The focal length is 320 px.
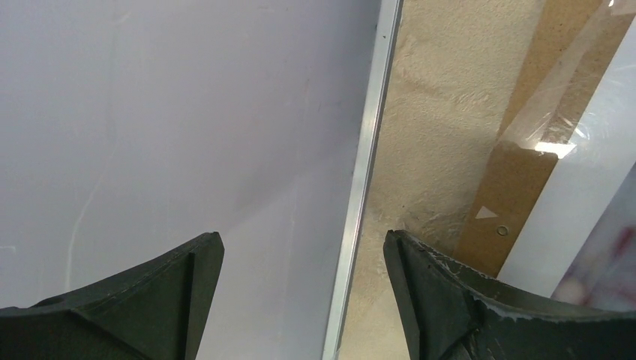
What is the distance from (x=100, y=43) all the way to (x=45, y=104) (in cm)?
2.6

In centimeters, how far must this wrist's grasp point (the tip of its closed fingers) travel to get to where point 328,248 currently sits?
5.1

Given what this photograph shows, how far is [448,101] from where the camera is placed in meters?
0.126

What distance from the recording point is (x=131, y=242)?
0.135m

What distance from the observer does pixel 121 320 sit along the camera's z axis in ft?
0.243

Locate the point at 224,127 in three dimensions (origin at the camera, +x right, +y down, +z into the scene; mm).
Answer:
(-44, -25, 146)

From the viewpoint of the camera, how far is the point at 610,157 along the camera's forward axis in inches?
3.72

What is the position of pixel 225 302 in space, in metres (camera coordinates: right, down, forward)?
(-0.056, 0.069, 0.184)

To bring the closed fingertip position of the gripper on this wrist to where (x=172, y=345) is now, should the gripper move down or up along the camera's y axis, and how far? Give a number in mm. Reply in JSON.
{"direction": "down", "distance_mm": 25}

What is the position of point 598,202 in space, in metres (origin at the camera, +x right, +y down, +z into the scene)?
(0.085, 0.006, 0.098)

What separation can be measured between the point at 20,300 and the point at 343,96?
15.6cm

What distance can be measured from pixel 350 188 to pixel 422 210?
4.4 centimetres

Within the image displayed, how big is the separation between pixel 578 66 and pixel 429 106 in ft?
0.160

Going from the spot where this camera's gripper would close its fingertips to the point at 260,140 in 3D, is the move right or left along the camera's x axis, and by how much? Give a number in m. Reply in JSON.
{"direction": "left", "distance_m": 0.023}

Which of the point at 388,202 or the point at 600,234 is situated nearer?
the point at 600,234

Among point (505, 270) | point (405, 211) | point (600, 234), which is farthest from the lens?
point (405, 211)

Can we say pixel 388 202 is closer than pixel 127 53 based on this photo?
No

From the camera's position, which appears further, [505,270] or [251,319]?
[251,319]

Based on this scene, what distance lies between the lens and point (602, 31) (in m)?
0.093

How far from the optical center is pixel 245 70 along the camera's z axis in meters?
0.141

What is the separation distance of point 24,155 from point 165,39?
59mm

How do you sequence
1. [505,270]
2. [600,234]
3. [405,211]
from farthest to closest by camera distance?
[405,211]
[505,270]
[600,234]

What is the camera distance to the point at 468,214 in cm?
12.8

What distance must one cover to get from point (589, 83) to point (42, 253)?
0.190 m

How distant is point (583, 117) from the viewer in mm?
98

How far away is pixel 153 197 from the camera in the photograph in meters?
0.135

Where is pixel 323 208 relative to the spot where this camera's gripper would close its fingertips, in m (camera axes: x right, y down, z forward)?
(0.008, -0.010, 0.044)
